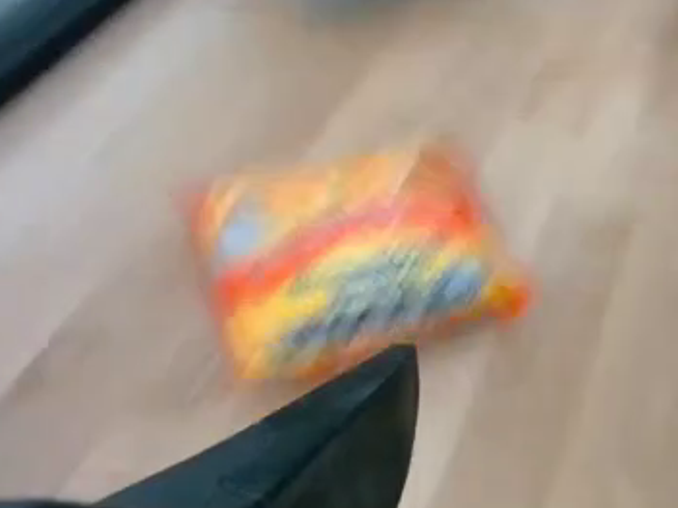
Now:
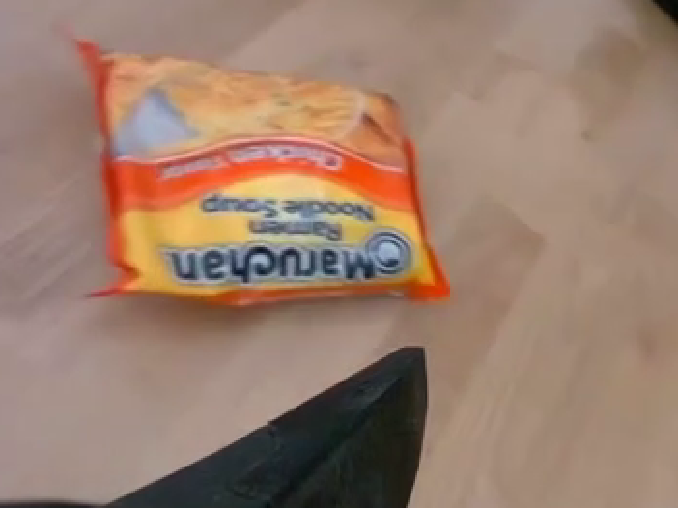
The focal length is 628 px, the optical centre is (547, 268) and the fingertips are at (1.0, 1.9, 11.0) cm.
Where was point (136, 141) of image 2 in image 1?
[227, 258]
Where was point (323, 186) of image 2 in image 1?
[383, 246]
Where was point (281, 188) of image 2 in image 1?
[347, 259]
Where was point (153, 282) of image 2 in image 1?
[260, 368]
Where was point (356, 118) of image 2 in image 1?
[403, 178]
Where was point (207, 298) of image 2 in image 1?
[307, 370]
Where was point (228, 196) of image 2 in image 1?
[306, 279]
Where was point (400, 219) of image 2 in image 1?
[462, 252]
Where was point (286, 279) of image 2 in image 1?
[368, 337]
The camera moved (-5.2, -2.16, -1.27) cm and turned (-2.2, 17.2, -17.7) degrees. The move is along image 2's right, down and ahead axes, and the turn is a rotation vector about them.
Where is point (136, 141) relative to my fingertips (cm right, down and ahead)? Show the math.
Same point in image 1: (227, 258)
Lens distortion: small
Without the rotation = (227, 258) rotated by (2.2, -17.2, 17.7) degrees = (-34, 74)
Shift in x = -34 − 136 = -170 px
Pixels from centre = -34 − 547 = -581 px
Depth = (focal length × move right − pixels from centre × move ahead) / shift = (628 × (-5.2) − (-581) × (-1.27)) / (-170) = (-3265.6 − 737.87) / (-170) = -4003.47 / (-170) = 23.5 cm
Right of the camera ≈ -15.6 cm
Down from the camera ≈ -4.8 cm
Offset = (right, down, depth) − fingertips = (-15.6, -4.8, 23.5) − (1.0, 1.9, 11.0) = (-16.6, -6.7, 12.5) cm
Is that point where the fingertips would close? no
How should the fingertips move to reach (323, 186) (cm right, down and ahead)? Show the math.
Same point in image 1: (383, 246)
Lens distortion: small
Without the rotation = (383, 246) rotated by (2.2, -17.2, 17.7) degrees = (181, 130)
Shift in x = 181 − 323 = -142 px
Pixels from centre = 181 − 547 = -366 px
Depth = (focal length × move right − pixels from centre × move ahead) / shift = (628 × (-5.2) − (-366) × (-1.27)) / (-142) = (-3265.6 − 464.82) / (-142) = -3730.42 / (-142) = 26.3 cm
Right of the camera = (x − centre x) × depth / focal length = (323 − 547) × 26.3 / 628 = -9.4 cm
Down from the camera = (y − centre y) × depth / focal length = (186 − 268) × 26.3 / 628 = -3.4 cm
Offset = (right, down, depth) − fingertips = (-9.4, -3.4, 26.3) − (1.0, 1.9, 11.0) = (-10.4, -5.3, 15.3) cm
Is that point where the fingertips would close? no
